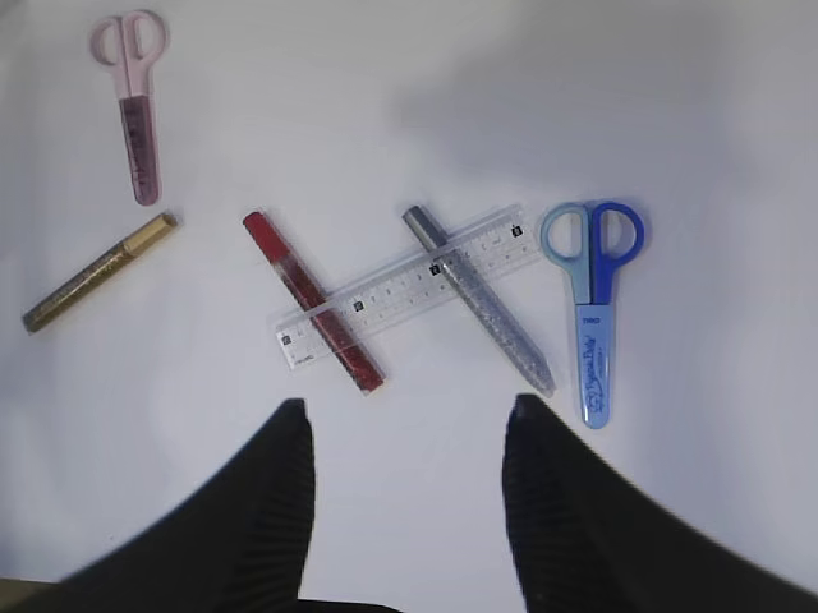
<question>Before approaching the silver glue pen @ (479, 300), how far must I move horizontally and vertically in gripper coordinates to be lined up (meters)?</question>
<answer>right: 0.045 meters; down: 0.081 meters</answer>
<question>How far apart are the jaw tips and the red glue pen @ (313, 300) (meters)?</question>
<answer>0.260 meters</answer>
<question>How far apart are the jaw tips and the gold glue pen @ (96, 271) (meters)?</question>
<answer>0.356 meters</answer>
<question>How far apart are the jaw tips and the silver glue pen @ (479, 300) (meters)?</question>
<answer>0.233 meters</answer>
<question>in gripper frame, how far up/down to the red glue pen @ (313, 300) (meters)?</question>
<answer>down: 0.092 meters</answer>
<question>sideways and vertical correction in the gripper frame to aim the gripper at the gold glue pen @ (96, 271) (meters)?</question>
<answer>left: 0.196 meters; down: 0.090 meters</answer>
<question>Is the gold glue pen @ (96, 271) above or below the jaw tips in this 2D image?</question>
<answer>above</answer>
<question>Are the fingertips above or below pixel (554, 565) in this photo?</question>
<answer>above</answer>
